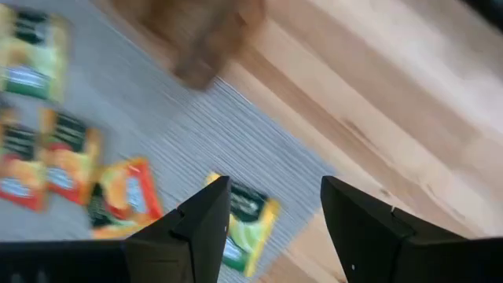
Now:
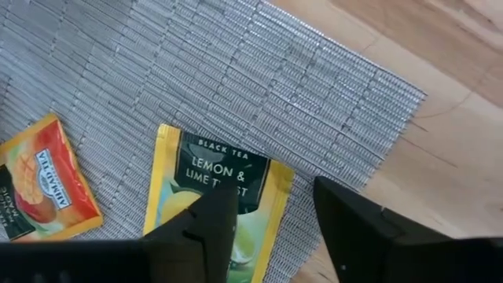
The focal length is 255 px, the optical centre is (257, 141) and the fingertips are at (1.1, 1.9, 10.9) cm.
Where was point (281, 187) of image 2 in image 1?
[273, 211]
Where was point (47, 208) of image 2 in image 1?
[127, 212]
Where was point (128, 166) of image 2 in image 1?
[186, 192]
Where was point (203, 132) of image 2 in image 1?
[235, 180]
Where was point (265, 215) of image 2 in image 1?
[262, 225]
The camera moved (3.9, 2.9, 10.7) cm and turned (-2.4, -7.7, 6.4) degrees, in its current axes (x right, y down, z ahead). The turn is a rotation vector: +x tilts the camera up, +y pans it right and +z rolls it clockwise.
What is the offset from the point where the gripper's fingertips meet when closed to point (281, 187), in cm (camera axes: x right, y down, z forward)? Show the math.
Match in image 1: (273, 211)
Lens distortion: small
With the camera's turn undone = (273, 211) rotated by (2.4, 7.7, -6.4) degrees = (315, 197)
Parallax in x = 315 - 281 = 34 px
Pixels from centre = 315 - 257 = 58 px
Depth = (focal length * move right - pixels from centre * move ahead) / parallax = (255 * 3.9 - 58 * 10.7) / 34 = (994.5 - 620.6) / 34 = 373.9 / 34 = 11.0 cm
Right of the camera = (x - centre x) * depth / focal length = (281 - 257) * 11.0 / 255 = 1.0 cm
Down from the camera = (y - centre y) * depth / focal length = (187 - 141) * 11.0 / 255 = 2.0 cm
From the fingertips = (right, down, depth) - fingertips = (1.0, 2.0, 11.0) - (1.1, 1.9, 10.9) = (-0.1, 0.1, 0.1) cm
If I closed now, would that point be between the fingertips? yes
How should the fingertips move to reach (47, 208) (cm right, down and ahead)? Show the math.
Match in image 1: (127, 212)
Lens distortion: small
With the camera's turn undone = (127, 212) rotated by (2.4, 7.7, -6.4) degrees = (176, 208)
Parallax in x = 176 - 47 = 129 px
Pixels from centre = 176 - 257 = -81 px
Depth = (focal length * move right - pixels from centre * move ahead) / parallax = (255 * 3.9 - (-81) * 10.7) / 129 = (994.5 - (-866.7)) / 129 = 1861.2 / 129 = 14.4 cm
Right of the camera ~ -12.0 cm
Down from the camera ~ 3.9 cm
From the fingertips = (right, down, depth) - fingertips = (-12.0, 3.9, 14.4) - (1.1, 1.9, 10.9) = (-13.1, 2.0, 3.5) cm
If I closed now, would that point be between the fingertips? no
